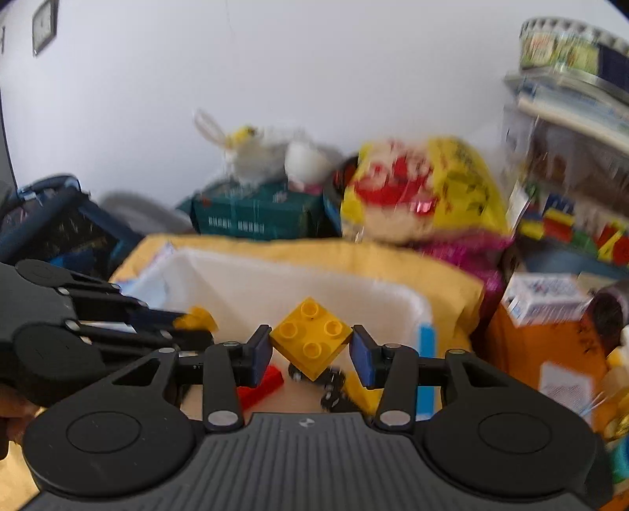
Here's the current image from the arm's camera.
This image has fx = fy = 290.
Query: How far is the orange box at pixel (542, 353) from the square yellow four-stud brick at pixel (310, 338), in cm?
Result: 25.2
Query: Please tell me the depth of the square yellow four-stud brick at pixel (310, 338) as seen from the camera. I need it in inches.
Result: 5.0
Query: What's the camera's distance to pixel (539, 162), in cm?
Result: 27.3
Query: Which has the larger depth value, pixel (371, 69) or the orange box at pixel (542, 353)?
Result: pixel (371, 69)
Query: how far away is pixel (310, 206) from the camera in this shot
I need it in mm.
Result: 497
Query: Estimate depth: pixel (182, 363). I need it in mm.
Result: 83
